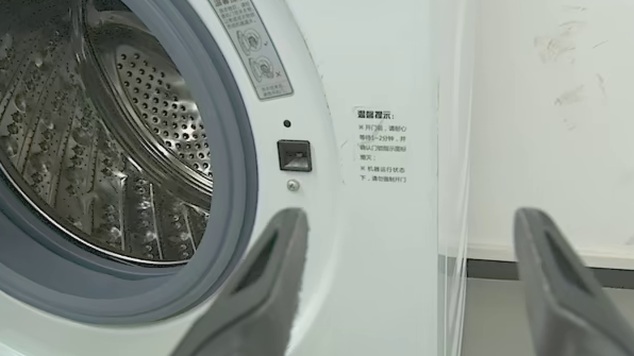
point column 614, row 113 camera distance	0.81 meters
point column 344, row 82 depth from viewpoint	0.31 meters
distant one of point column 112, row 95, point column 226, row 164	Point column 112, row 95
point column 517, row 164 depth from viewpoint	0.90 meters
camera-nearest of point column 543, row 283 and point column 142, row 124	Point column 543, row 283
